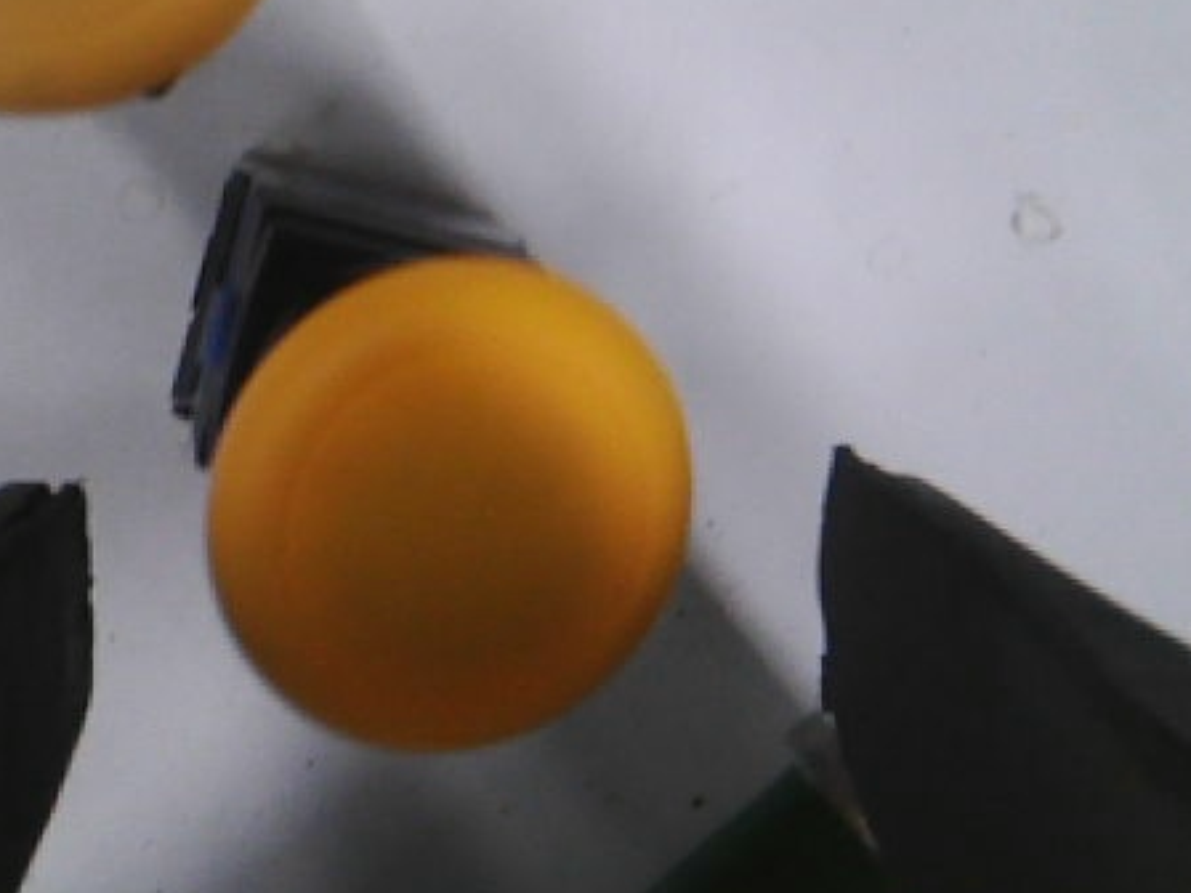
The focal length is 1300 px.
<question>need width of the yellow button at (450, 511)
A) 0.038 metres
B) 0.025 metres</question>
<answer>A) 0.038 metres</answer>
